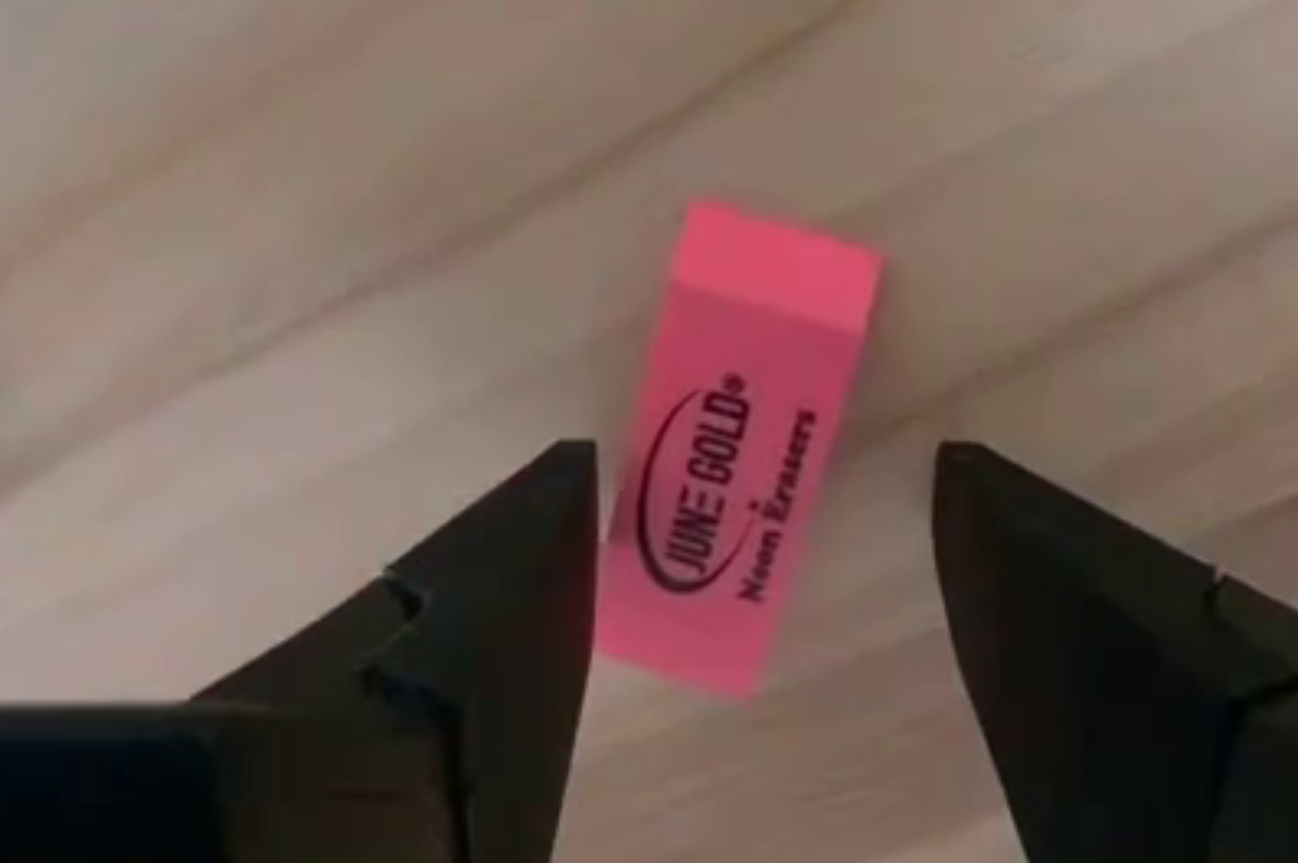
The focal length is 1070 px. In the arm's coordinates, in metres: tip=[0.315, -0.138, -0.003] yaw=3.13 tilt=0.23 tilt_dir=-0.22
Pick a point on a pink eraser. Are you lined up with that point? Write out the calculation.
Pink eraser: pixel (763, 315)
Going straight down, the gripper lands at: (781, 480)
Gap right in the image ≈ -0.002 m
Gap up in the image ≈ 0.017 m
Image right, in the arm's axes = (cos(yaw), sin(yaw)) = (cos(3.13), sin(3.13)) = (-1.000, 0.012)
Image up, in the arm's axes = (-sin(yaw), cos(yaw)) = (-0.012, -1.000)
Move = gap right * image right + gap up * image up = -0.002 * (-1.000, 0.012) + 0.017 * (-0.012, -1.000) = (0.002, -0.017) m
Goal = tip + move = (0.315, -0.138) + (0.002, -0.017) = (0.317, -0.155) m
Length of the move = sqrt(0.002^2 + (-0.017)^2) = 0.017 m
Lined up (within 0.02 m)? 0.017 < 0.02, so yes
